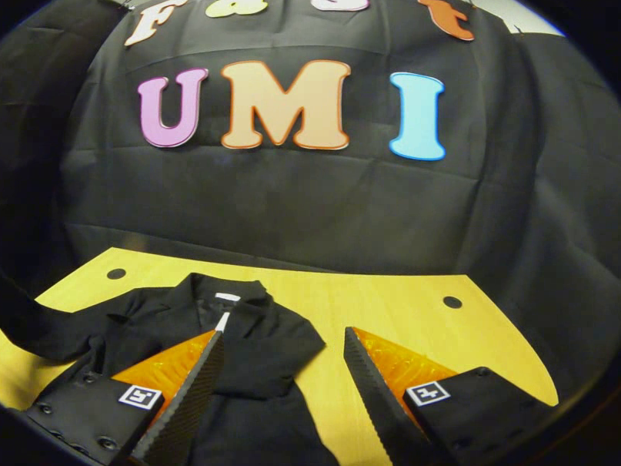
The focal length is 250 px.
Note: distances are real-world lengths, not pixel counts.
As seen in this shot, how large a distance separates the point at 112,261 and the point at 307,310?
22.70 inches

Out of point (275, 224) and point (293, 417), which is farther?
point (275, 224)

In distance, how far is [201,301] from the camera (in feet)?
1.57

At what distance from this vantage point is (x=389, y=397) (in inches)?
2.90

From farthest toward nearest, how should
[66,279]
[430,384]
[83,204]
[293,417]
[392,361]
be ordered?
[83,204]
[66,279]
[293,417]
[392,361]
[430,384]

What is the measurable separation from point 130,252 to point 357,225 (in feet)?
2.33

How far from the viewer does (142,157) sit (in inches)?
28.85

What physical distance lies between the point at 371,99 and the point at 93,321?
0.90m

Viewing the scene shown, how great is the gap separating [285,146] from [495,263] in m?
0.83

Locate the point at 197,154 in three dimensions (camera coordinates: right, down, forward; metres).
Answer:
(-0.351, -0.291, 0.720)

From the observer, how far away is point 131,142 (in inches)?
28.18

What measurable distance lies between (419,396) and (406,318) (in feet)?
1.57

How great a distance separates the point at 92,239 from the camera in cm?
84.9

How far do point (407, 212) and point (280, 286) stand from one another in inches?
17.16

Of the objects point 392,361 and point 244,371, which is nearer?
point 392,361

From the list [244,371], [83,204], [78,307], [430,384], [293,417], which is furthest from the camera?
[83,204]

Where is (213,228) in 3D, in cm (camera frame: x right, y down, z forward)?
(-31.9, -2.1, 80.1)

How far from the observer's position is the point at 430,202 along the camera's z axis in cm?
69.5

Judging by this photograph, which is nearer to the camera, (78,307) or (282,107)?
(78,307)

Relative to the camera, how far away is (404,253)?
0.75 meters

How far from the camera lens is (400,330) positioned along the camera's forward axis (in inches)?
17.68

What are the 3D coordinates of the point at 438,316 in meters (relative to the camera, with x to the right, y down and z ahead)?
(0.295, 0.206, 0.496)

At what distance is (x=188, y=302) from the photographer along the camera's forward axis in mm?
452
